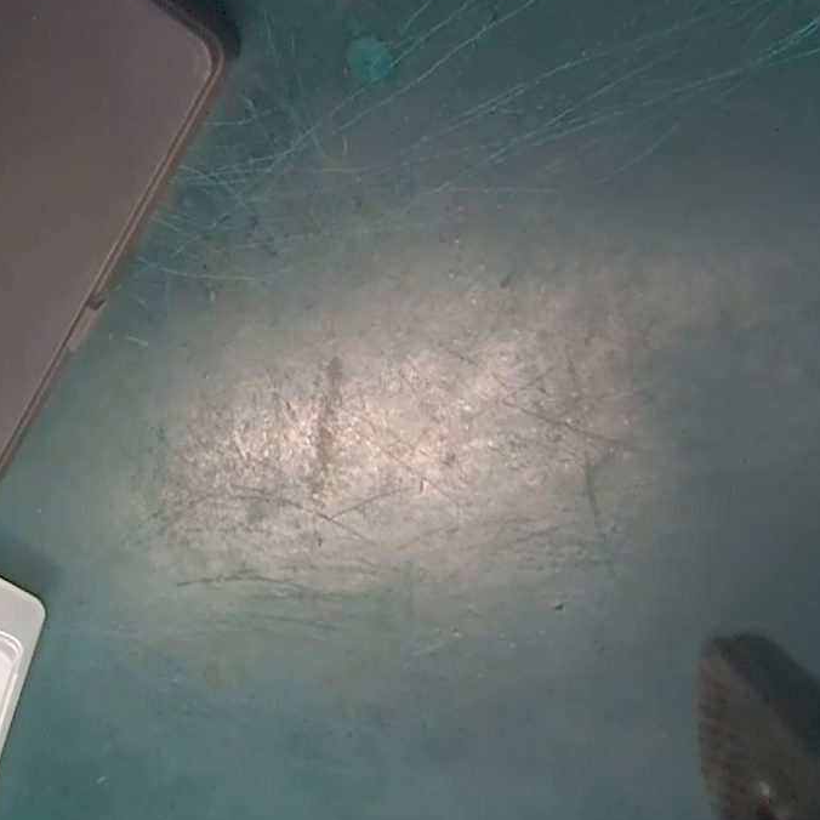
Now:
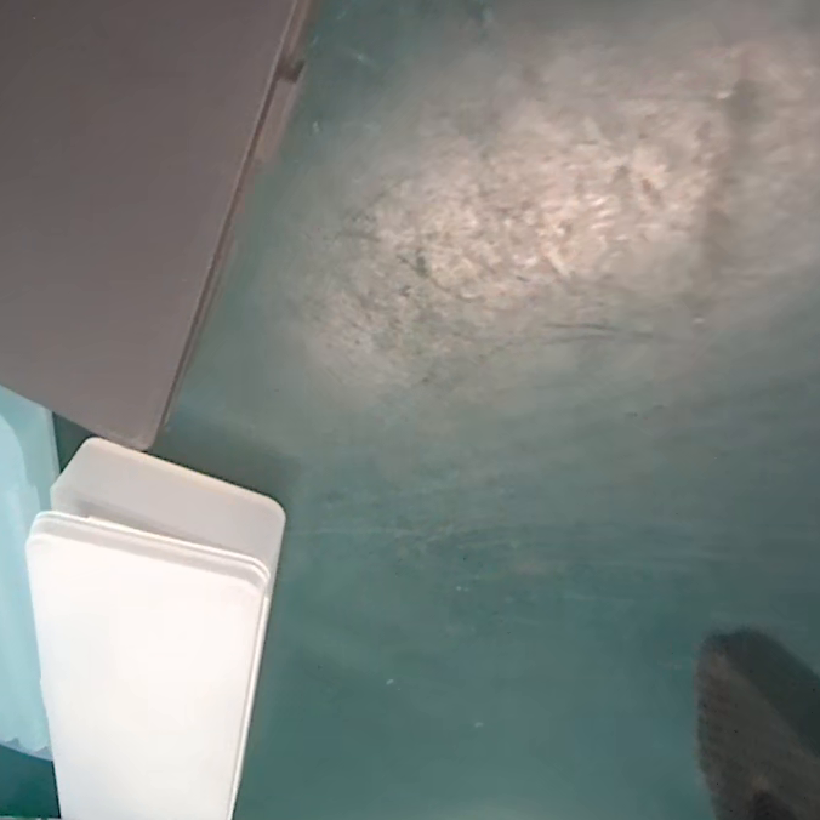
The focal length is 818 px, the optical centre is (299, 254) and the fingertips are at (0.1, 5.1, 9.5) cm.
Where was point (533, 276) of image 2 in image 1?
[226, 452]
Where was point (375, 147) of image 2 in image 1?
[143, 356]
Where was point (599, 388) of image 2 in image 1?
[258, 535]
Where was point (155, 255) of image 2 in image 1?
out of view
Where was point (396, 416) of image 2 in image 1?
[133, 540]
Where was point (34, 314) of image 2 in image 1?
out of view
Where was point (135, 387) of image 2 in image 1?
out of view
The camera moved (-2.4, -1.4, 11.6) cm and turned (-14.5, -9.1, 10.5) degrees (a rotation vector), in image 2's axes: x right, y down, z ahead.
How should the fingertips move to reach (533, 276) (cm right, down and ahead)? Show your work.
In image 1: (226, 452)
Lens distortion: small
Without the rotation = (226, 452) rotated by (14.5, 9.1, -10.5) degrees = (374, 240)
Shift in x = 374 − 533 = -159 px
Pixels from centre = 374 − 299 = 75 px
Depth = (focal length × move right − pixels from centre × move ahead) ÷ shift = (818 × (-2.4) − 75 × 11.6) ÷ (-159) = (-1963.2 − 870) ÷ (-159) = -2833.2 ÷ (-159) = 17.8 cm
Right of the camera = (x − centre x) × depth ÷ focal length = (533 − 299) × 17.8 ÷ 818 = 5.1 cm
Down from the camera = (y − centre y) × depth ÷ focal length = (276 − 254) × 17.8 ÷ 818 = 0.5 cm
Offset = (right, down, depth) − fingertips = (5.1, 0.5, 17.8) − (0.1, 5.1, 9.5) = (5.0, -4.6, 8.3) cm
Between the fingers? no
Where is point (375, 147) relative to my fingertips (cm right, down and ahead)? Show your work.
In image 1: (143, 356)
Lens distortion: small
Without the rotation = (143, 356) rotated by (14.5, 9.1, -10.5) degrees = (277, 163)
Shift in x = 277 − 375 = -98 px
Pixels from centre = 277 − 299 = -22 px
Depth = (focal length × move right − pixels from centre × move ahead) ÷ shift = (818 × (-2.4) − (-22) × 11.6) ÷ (-98) = (-1963.2 − (-255.2)) ÷ (-98) = -1708 ÷ (-98) = 17.4 cm
Right of the camera ≈ 1.6 cm
Down from the camera ≈ -2.1 cm
Offset = (right, down, depth) − fingertips = (1.6, -2.1, 17.4) − (0.1, 5.1, 9.5) = (1.5, -7.2, 7.9) cm
Between the fingers? no
